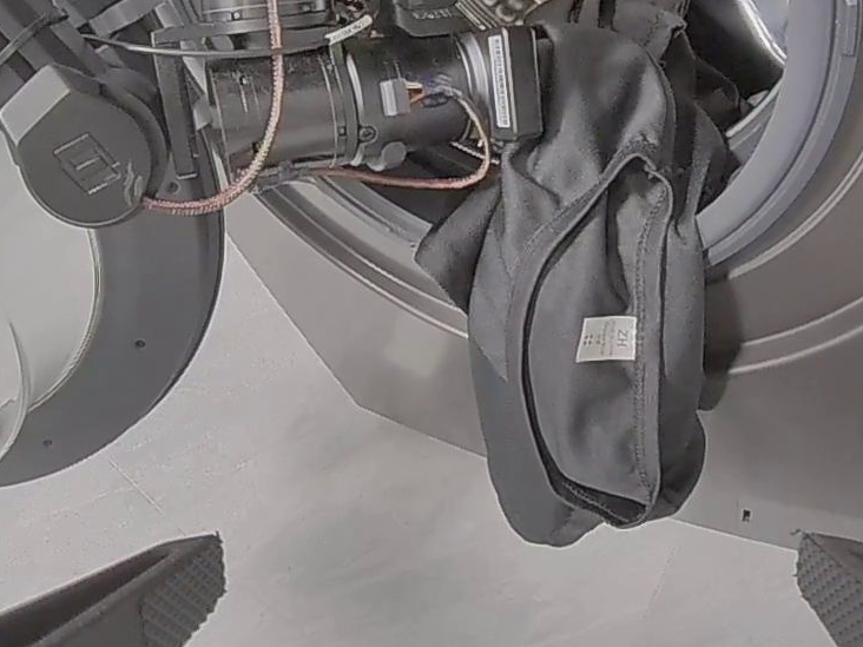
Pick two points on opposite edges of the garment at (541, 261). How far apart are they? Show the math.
True span ≈ 14.5 cm
Edges: (419, 250), (704, 276)
Apparent span = sqrt((704 - 419)^2 + (276 - 250)^2) = 286 px
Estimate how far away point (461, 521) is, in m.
0.565
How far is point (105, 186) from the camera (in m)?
0.218
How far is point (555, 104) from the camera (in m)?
0.283
